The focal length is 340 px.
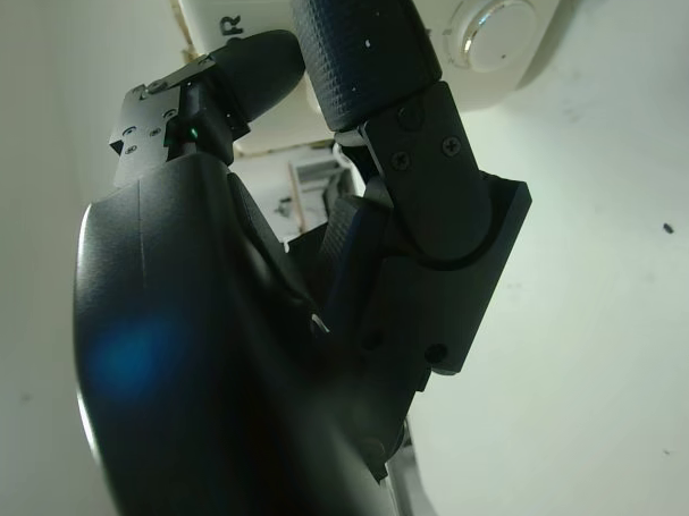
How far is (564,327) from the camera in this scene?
22.5 centimetres

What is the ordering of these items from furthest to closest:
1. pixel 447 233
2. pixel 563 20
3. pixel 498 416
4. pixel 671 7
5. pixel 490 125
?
pixel 498 416 → pixel 490 125 → pixel 563 20 → pixel 671 7 → pixel 447 233

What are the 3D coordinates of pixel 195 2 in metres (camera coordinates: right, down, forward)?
(-0.053, -0.092, 0.115)

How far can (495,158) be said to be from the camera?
0.813ft

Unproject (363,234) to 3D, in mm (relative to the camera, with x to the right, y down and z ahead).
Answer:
(4, -5, 75)

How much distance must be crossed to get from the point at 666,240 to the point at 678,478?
122mm

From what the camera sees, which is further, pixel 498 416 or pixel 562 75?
pixel 498 416

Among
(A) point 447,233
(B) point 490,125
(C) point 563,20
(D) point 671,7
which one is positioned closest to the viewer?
(A) point 447,233

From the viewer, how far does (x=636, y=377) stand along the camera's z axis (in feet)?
0.598

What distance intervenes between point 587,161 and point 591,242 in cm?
4.4

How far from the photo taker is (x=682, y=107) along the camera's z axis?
130mm

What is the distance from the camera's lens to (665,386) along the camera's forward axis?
0.547 feet

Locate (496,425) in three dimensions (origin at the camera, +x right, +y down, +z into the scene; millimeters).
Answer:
(155, 171, 355)

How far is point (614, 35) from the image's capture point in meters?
0.147

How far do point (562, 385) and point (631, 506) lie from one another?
7.4cm

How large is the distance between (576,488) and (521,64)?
289mm

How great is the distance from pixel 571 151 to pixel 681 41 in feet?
0.220

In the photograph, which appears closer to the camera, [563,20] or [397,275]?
[397,275]

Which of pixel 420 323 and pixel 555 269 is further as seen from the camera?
pixel 555 269

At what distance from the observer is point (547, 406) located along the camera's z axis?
0.263 metres

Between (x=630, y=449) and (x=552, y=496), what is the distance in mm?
121

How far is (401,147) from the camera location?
2.75 inches

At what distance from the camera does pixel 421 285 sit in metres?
0.078
